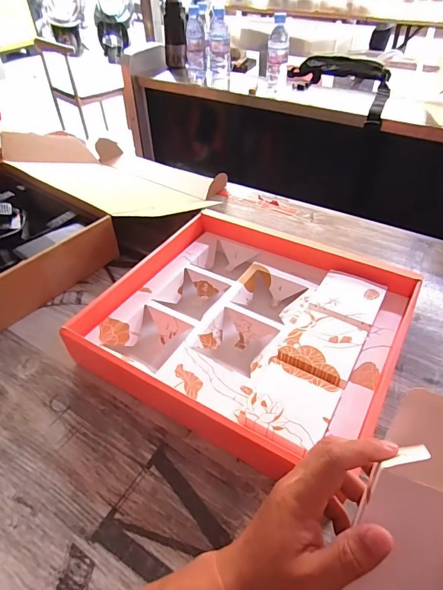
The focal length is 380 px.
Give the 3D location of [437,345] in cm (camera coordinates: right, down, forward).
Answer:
(30.4, 7.1, 53.2)

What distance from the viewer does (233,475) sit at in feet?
1.350

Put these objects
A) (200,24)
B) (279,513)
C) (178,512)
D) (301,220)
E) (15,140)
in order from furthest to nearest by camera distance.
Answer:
(200,24), (15,140), (301,220), (178,512), (279,513)

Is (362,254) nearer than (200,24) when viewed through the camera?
Yes

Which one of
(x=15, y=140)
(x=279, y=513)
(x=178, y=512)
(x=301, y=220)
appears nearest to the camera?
(x=279, y=513)

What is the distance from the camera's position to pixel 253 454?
418 mm

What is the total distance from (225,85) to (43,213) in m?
0.794

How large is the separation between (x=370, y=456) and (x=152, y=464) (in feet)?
0.822

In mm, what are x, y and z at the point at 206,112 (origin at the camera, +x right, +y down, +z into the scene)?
(-83, -1039, 2152)

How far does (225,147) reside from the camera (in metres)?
2.118

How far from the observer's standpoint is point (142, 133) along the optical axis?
1.407m

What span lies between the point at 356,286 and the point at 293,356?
15.9 cm

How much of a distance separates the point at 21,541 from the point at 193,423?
20.1 cm

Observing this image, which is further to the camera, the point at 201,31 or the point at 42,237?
the point at 201,31

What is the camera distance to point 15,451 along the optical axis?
0.435 metres

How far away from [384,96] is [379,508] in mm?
1095

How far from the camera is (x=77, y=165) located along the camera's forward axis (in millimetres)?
941

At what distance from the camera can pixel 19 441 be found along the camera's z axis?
44.4 centimetres

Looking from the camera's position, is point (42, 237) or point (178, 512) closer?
point (178, 512)

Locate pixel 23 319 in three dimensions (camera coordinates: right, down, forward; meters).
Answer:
(-0.309, 0.038, 0.590)

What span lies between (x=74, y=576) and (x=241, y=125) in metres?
1.977

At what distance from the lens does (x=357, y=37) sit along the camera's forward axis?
1.524 m

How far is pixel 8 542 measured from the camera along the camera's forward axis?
36.9cm
